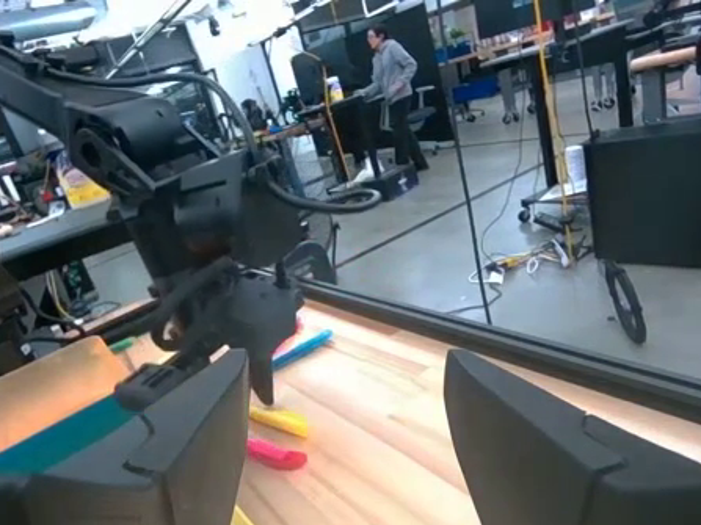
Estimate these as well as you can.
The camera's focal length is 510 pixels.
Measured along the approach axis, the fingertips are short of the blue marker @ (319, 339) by 15.7 in.
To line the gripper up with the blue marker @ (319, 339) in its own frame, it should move 0.3 in right and 7.6 in down.
